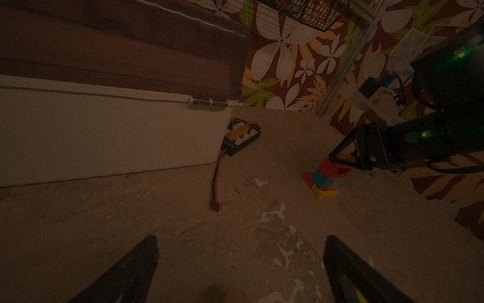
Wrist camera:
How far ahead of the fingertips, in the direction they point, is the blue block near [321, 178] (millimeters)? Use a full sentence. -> The fingertips would draw level with the blue block near [321, 178] after a forward move of 228 mm.
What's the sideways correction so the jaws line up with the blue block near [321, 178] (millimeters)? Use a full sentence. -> Centering the tool tip on the blue block near [321, 178] calls for a sideways translation of 173 mm right.
